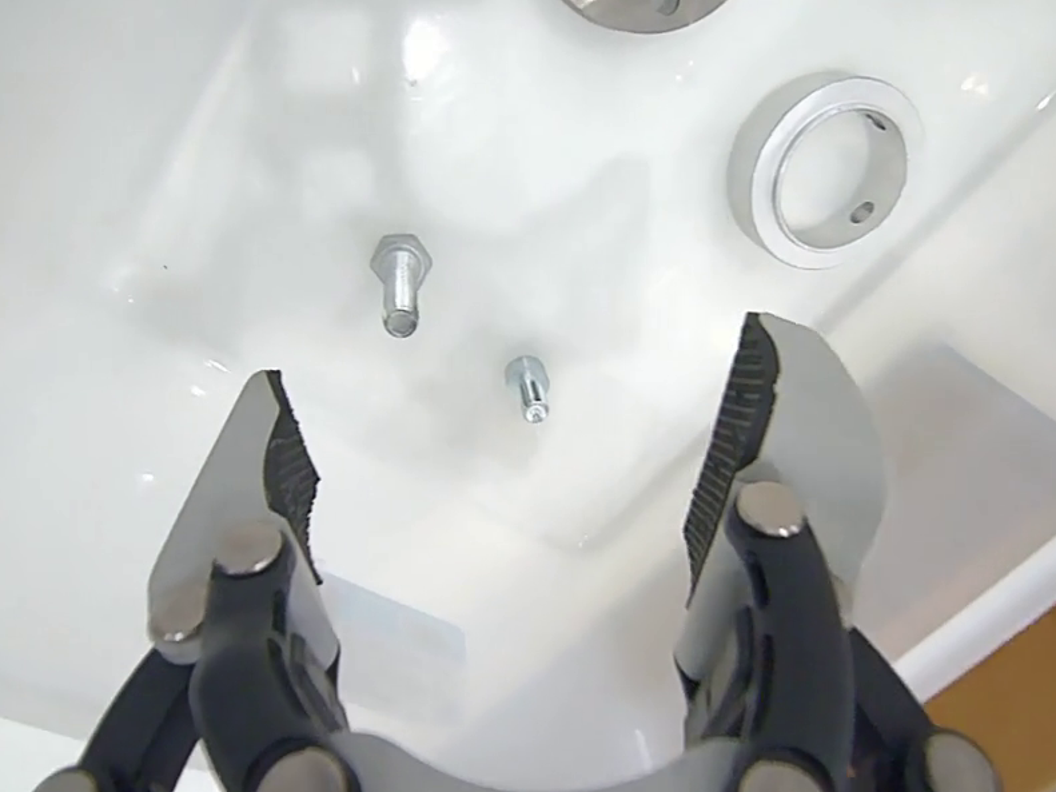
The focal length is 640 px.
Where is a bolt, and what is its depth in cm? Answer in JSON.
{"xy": [401, 258], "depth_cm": 16.3}
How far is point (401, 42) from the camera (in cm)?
14.5
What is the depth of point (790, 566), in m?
0.079
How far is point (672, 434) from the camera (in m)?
0.220
